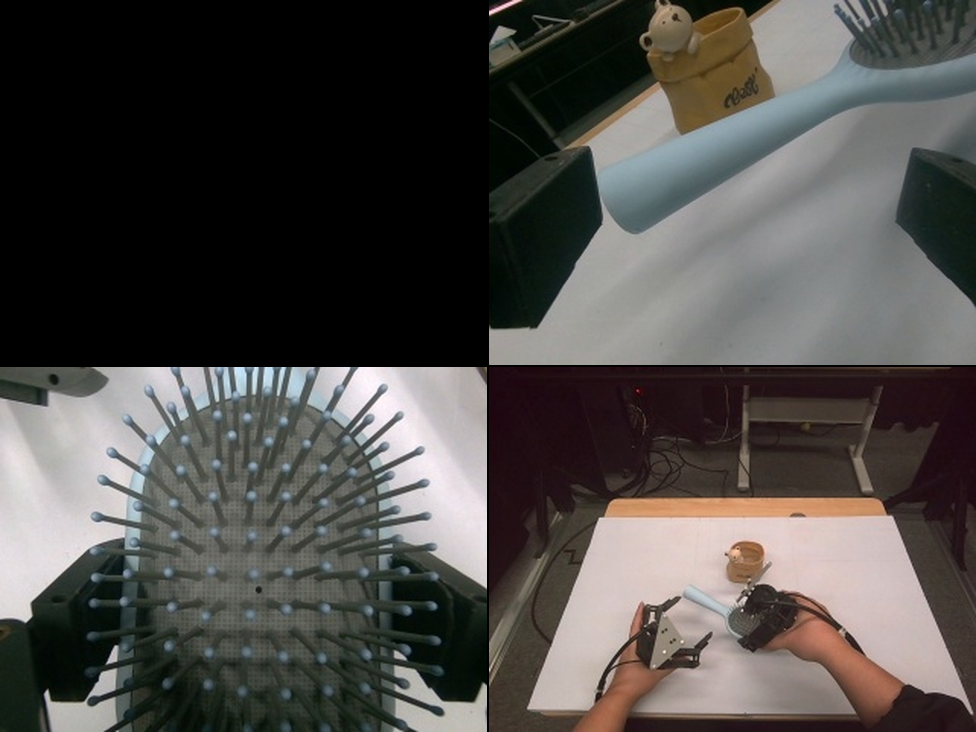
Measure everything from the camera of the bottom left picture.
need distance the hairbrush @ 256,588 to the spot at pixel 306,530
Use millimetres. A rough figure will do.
18 millimeters
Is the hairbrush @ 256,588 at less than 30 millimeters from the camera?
no
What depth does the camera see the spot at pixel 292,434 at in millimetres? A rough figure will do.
80 millimeters
